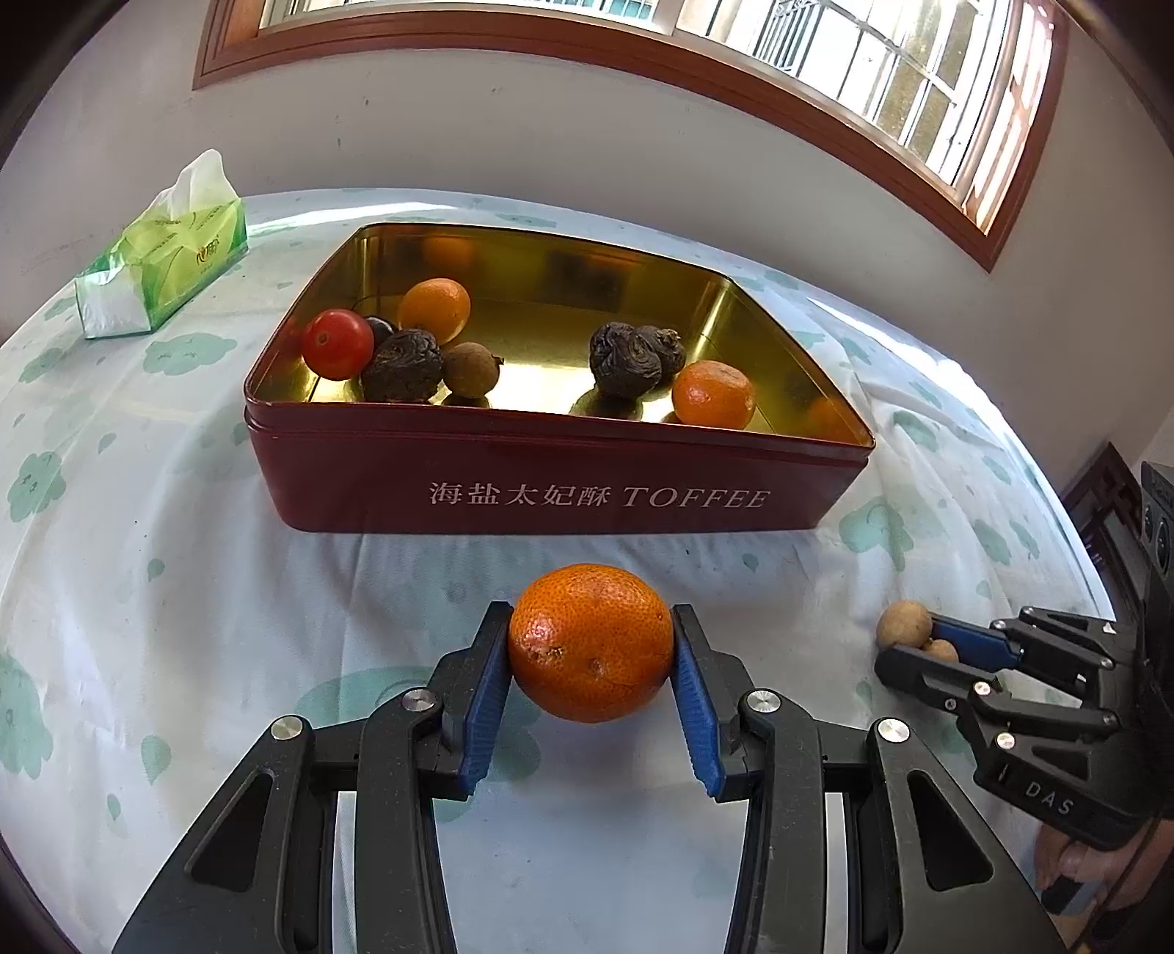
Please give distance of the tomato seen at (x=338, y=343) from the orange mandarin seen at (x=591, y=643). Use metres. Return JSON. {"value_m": 0.141}
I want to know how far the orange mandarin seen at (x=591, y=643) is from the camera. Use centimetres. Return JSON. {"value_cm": 9.7}
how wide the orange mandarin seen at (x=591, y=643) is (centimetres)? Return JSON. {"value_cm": 4.0}
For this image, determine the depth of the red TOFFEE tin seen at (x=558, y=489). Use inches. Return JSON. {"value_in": 5.4}
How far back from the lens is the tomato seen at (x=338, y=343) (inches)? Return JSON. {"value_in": 5.7}
